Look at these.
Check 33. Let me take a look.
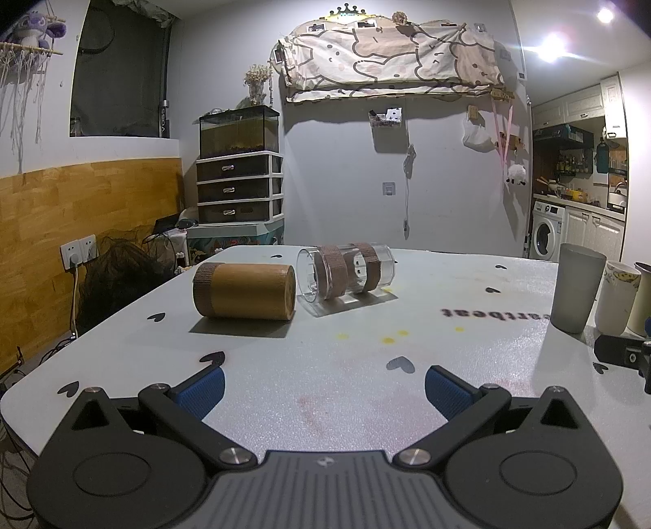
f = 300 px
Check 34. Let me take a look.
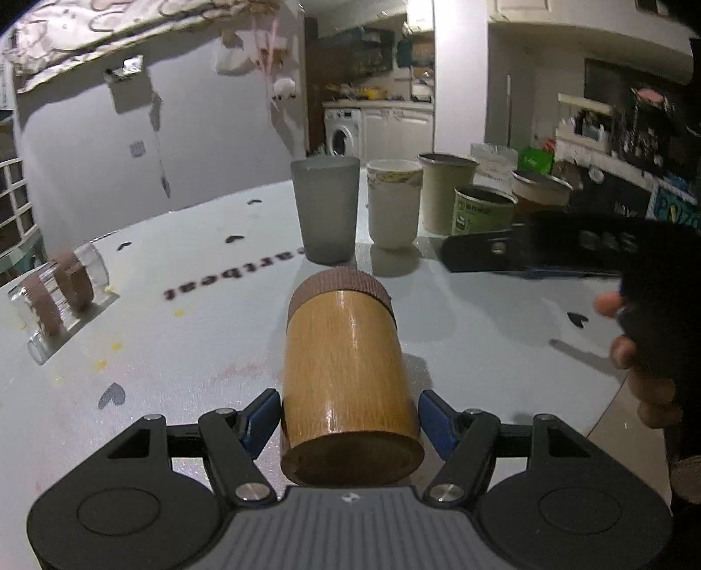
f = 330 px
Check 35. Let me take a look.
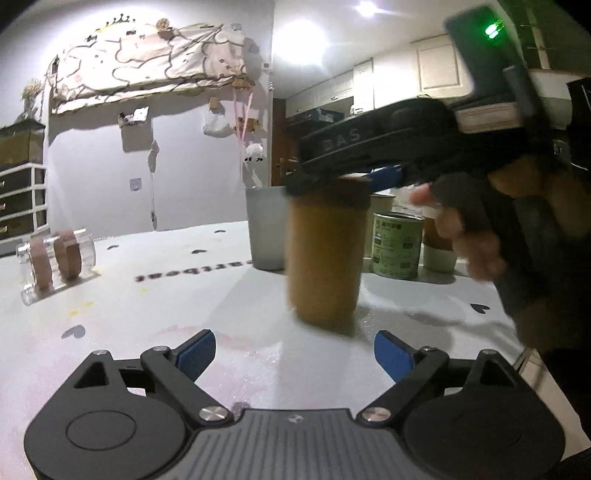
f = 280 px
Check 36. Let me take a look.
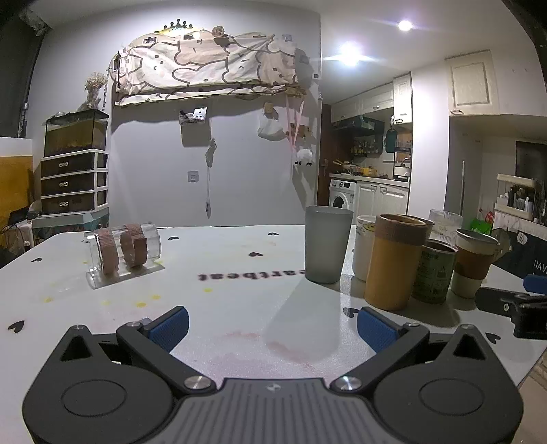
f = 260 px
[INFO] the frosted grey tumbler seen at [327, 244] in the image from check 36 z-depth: 37.4 cm
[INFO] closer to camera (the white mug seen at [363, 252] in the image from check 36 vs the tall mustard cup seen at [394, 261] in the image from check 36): The tall mustard cup
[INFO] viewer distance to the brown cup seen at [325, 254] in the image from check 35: 21.2 cm
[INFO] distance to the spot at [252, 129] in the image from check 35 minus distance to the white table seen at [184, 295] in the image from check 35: 91.7 cm
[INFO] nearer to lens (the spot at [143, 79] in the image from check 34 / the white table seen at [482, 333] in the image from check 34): The white table seen at [482, 333] in the image from check 34
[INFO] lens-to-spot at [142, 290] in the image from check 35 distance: 30.4 cm
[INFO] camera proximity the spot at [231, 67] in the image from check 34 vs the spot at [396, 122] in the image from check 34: The spot at [231, 67] in the image from check 34
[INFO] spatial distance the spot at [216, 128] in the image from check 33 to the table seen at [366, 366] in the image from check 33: 121.3 cm
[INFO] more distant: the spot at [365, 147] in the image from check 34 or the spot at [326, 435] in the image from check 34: The spot at [365, 147] in the image from check 34
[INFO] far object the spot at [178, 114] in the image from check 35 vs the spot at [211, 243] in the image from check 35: The spot at [178, 114] in the image from check 35
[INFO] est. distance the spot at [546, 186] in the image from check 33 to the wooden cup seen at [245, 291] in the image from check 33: 354.9 cm
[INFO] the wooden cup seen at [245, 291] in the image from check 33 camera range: 35.1 cm
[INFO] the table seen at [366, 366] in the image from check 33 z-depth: 29.1 cm
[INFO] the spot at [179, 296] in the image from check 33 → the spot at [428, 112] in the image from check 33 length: 118.3 cm
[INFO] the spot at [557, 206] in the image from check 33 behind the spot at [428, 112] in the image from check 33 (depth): 109.2 cm
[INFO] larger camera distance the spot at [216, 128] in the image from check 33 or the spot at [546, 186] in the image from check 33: The spot at [546, 186] in the image from check 33
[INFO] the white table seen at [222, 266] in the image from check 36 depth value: 44.4 cm
